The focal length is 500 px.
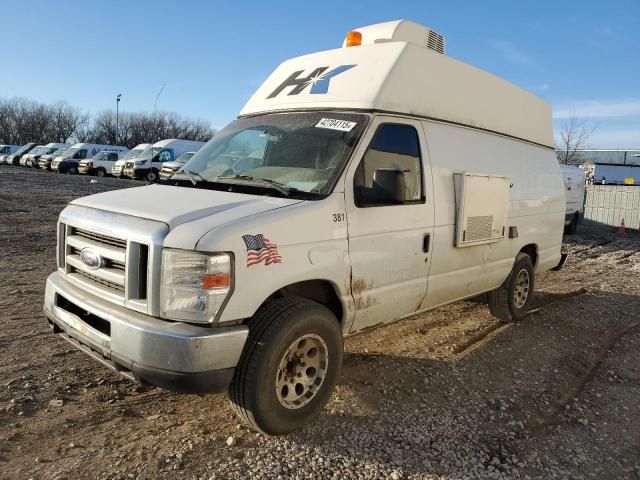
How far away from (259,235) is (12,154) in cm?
5042

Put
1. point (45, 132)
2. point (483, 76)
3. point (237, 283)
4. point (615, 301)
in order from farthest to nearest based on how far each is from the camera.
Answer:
point (45, 132) → point (615, 301) → point (483, 76) → point (237, 283)

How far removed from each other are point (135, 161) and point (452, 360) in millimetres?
27528

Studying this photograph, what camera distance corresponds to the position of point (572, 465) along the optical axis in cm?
330

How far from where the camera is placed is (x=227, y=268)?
2.93 meters

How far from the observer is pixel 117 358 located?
3.04 metres

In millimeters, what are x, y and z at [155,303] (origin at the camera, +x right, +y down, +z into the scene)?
(-961, 371, 2943)

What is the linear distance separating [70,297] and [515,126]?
5.06 m

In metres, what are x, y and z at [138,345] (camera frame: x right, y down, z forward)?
(-1.05, 0.61, 2.91)

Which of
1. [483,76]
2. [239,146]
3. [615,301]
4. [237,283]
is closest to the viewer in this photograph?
[237,283]

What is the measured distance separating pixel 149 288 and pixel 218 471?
116 cm

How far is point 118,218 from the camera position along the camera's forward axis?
3260 mm

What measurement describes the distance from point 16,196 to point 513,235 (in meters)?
16.7

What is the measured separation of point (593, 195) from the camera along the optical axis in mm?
20062

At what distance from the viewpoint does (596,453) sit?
346cm

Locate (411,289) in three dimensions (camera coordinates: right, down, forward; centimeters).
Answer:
(78, 42, 430)

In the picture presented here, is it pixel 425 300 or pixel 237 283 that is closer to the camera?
pixel 237 283

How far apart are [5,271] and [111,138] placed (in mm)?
79474

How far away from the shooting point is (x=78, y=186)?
880 inches

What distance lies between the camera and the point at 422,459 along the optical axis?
10.7 ft

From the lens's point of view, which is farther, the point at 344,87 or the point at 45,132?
the point at 45,132

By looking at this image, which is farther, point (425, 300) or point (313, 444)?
point (425, 300)

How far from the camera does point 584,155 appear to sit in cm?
7050
